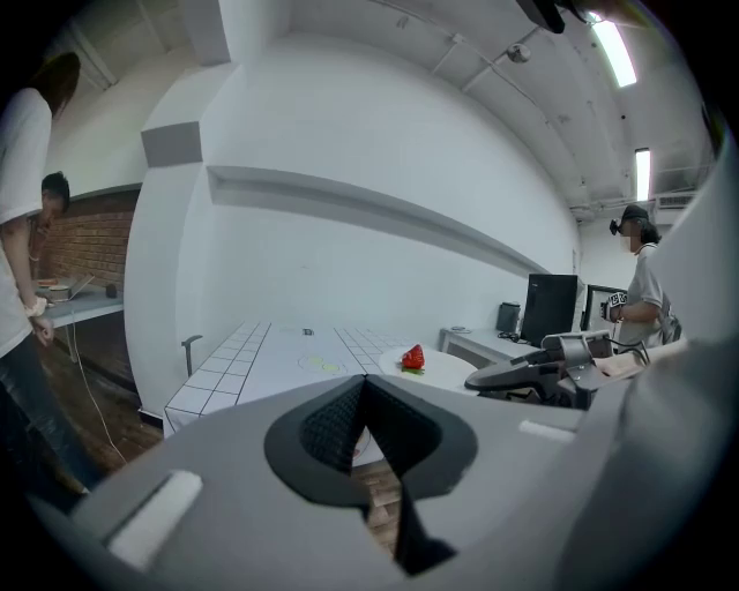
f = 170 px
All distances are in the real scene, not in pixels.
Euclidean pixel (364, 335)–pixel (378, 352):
8.0 inches
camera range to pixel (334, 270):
36.1 inches
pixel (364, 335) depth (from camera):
31.6 inches
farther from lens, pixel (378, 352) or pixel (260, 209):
pixel (260, 209)
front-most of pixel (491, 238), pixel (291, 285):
pixel (291, 285)
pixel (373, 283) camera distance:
39.2 inches
